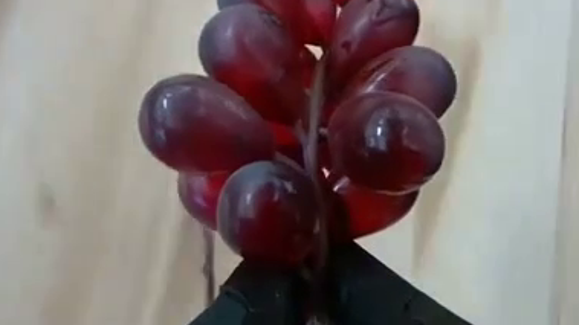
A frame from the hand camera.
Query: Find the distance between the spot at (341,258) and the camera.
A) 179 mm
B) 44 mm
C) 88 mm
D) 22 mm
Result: C) 88 mm
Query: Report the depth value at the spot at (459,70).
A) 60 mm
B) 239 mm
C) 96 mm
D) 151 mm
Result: B) 239 mm
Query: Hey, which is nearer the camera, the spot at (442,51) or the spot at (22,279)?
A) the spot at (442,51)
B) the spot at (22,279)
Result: B) the spot at (22,279)
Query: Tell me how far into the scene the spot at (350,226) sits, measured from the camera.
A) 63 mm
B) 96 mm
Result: B) 96 mm
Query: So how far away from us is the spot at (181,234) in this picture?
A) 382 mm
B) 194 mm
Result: B) 194 mm
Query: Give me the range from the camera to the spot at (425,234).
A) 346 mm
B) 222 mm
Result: B) 222 mm
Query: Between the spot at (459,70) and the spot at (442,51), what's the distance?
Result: 12 mm.
